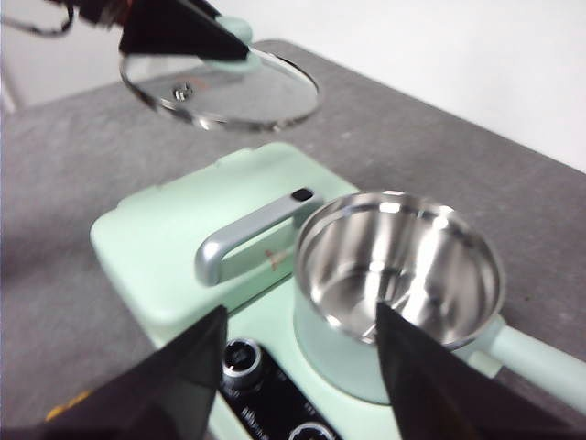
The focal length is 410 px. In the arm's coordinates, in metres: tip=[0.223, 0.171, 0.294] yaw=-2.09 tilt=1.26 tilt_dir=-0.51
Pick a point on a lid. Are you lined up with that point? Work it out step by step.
Lid: at (220, 89)
Going straight down, the gripper lands: below the image
Error right in the image ≈ -0.058 m
Error up in the image ≈ 0.208 m
Image right, in the arm's axes = (cos(yaw), sin(yaw)) = (cos(-2.09), sin(-2.09)) = (-0.496, -0.868)
Image up, in the arm's axes = (-sin(yaw), cos(yaw)) = (0.868, -0.496)
Move = error right × image right + error up × image up = -0.058 × (-0.496, -0.868) + 0.208 × (0.868, -0.496) = (0.209, -0.053) m
Target = tip + move = (0.223, 0.171) + (0.209, -0.053) = (0.432, 0.118) m
Distance to move = √(0.209² + (-0.053)²) = 0.216 m
Lined up (within 0.02 m)? 0.216 ≥ 0.02, so no
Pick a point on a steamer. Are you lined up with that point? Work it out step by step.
Steamer: at (396, 276)
Going straight down, the gripper lands: below the image
Error right in the image ≈ 0.088 m
Error up in the image ≈ 0.187 m
Image right, in the arm's axes = (cos(yaw), sin(yaw)) = (cos(-2.09), sin(-2.09)) = (-0.496, -0.868)
Image up, in the arm's axes = (-sin(yaw), cos(yaw)) = (0.868, -0.496)
Move = error right × image right + error up × image up = 0.088 × (-0.496, -0.868) + 0.187 × (0.868, -0.496) = (0.119, -0.169) m
Target = tip + move = (0.223, 0.171) + (0.119, -0.169) = (0.342, 0.002) m
Distance to move = √(0.119² + (-0.169)²) = 0.207 m
Lined up (within 0.02 m)? 0.207 ≥ 0.02, so no
